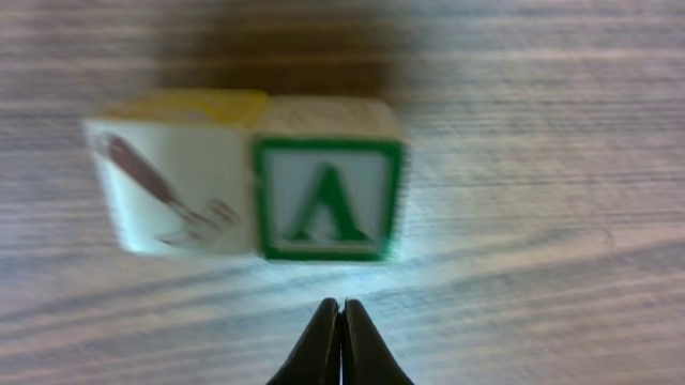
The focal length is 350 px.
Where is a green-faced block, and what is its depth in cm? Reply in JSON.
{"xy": [329, 167], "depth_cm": 6.7}
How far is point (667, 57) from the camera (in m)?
0.088
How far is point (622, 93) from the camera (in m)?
0.092
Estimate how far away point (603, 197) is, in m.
0.107
